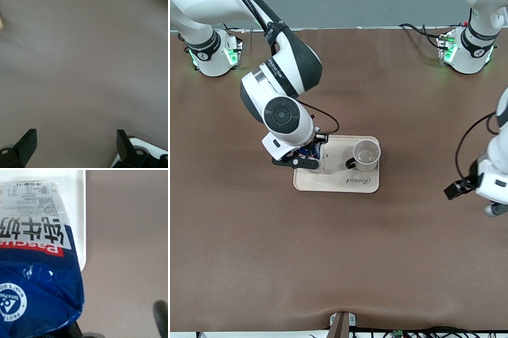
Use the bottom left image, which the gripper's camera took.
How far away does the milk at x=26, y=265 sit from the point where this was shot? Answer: 12.0 cm
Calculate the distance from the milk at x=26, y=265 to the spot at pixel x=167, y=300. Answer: 36.7 cm
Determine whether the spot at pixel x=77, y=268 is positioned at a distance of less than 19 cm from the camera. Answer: yep
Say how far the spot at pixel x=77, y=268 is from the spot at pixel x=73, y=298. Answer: 1.8 cm
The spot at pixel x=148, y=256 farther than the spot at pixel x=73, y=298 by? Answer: 26.8 cm
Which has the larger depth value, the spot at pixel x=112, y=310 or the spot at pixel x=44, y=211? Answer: the spot at pixel x=112, y=310
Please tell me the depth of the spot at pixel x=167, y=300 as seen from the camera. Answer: 44.3 cm
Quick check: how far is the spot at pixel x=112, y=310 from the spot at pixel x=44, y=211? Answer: 28.2 cm
